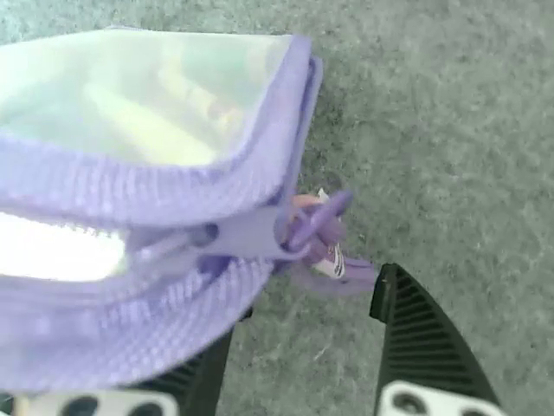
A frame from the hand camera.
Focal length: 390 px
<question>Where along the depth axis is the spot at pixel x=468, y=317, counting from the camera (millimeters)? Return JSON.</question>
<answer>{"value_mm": 211}</answer>
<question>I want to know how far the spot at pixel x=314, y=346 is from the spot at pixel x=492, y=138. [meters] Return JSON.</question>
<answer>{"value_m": 0.15}</answer>
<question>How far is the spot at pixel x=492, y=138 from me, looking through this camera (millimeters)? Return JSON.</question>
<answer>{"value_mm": 221}</answer>
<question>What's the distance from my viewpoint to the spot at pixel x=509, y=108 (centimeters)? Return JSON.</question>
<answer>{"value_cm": 22}</answer>
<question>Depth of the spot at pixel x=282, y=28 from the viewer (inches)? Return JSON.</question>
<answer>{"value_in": 9}</answer>
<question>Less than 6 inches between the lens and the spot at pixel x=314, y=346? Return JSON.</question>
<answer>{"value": false}</answer>
